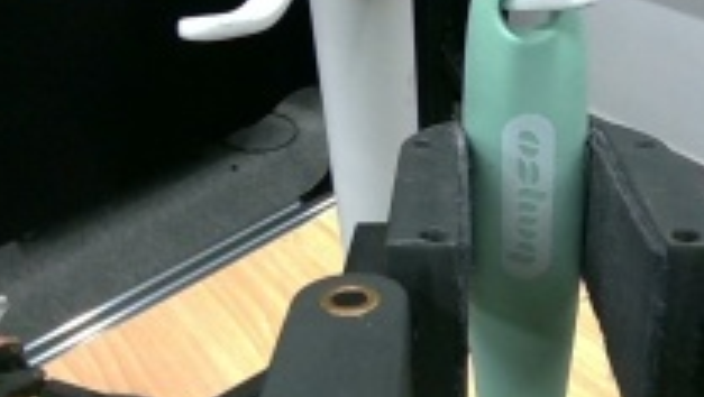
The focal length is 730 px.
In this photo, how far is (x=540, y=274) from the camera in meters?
0.11

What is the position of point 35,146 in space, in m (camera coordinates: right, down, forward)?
(-0.646, -0.114, 1.627)

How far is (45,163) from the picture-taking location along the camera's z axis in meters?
1.66

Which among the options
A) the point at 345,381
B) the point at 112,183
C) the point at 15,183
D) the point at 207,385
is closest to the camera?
the point at 345,381

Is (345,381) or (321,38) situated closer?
(345,381)

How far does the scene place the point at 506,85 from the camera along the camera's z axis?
3.63 inches

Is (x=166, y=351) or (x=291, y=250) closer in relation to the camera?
(x=166, y=351)

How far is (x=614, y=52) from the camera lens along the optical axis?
163.0cm

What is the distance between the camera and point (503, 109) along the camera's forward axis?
0.309ft

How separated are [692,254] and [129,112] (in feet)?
5.73

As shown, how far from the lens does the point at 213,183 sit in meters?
1.91

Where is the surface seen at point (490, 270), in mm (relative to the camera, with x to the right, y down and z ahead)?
(22, 11, 113)

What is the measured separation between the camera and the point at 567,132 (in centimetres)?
9.5

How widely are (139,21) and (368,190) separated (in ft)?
5.21

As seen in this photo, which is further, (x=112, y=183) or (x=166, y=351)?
(x=112, y=183)

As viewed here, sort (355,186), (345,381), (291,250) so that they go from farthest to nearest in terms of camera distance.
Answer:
(291,250)
(355,186)
(345,381)

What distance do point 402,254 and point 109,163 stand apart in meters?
1.77

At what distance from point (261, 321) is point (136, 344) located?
0.315 feet

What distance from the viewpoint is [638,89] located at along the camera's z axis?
1.62 metres

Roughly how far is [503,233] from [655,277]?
0.118 feet

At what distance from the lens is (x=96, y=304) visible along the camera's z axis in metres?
1.62

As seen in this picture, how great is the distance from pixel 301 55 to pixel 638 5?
87.4cm

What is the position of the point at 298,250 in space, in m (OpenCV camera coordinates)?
(-0.046, 0.046, 0.687)
